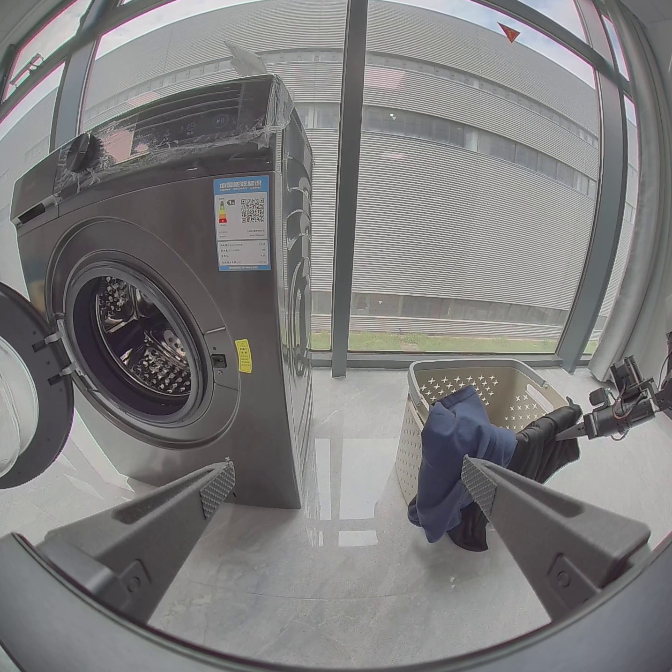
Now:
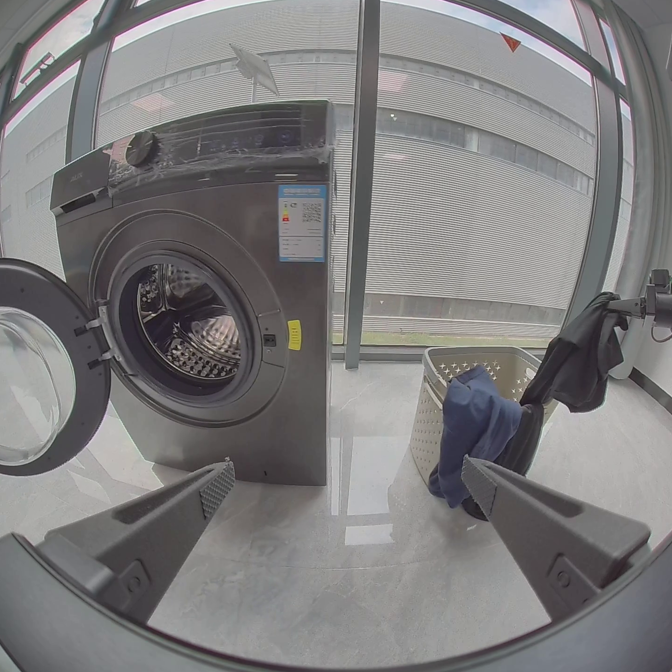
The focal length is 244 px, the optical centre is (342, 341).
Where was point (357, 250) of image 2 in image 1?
[342, 251]
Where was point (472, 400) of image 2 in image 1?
[456, 430]
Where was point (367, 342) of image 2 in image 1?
[357, 347]
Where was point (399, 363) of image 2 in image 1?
[389, 370]
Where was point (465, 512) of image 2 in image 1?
[451, 541]
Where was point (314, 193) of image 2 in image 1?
[255, 186]
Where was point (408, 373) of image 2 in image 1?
[398, 382]
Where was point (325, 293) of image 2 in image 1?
[276, 306]
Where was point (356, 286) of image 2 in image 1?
[342, 288]
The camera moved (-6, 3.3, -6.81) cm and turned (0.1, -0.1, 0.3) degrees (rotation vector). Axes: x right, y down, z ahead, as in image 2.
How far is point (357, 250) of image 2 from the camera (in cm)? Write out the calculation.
Same point in image 1: (342, 251)
Lens distortion: small
With the camera's turn undone = (342, 251) rotated by (-0.1, 0.1, -0.3) degrees = (342, 251)
Disparity in x = 342 − 357 = -15 px
Pixels from centre = 342 − 342 = 0 px
Depth = (focal length × move right − pixels from centre × move ahead) ÷ disparity = (244 × (-6) − 0 × (-6.81)) ÷ (-15) = (-1464 − 0) ÷ (-15) = -1464 ÷ (-15) = 97.6 cm
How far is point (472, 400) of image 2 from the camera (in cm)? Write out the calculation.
Same point in image 1: (456, 430)
Lens distortion: too large to triangulate
Depth by eye ≈ 43.9 cm
